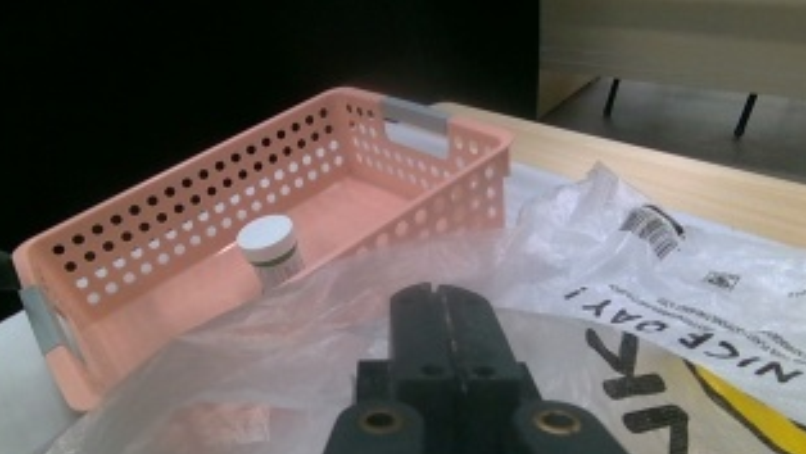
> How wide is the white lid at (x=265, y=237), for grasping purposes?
The breadth of the white lid at (x=265, y=237) is about 3.8 cm.
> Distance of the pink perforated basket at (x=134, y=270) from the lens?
The pink perforated basket at (x=134, y=270) appears at a camera distance of 43.8 cm.
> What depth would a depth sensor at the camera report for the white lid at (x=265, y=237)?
The white lid at (x=265, y=237) appears at a camera distance of 38.1 cm.
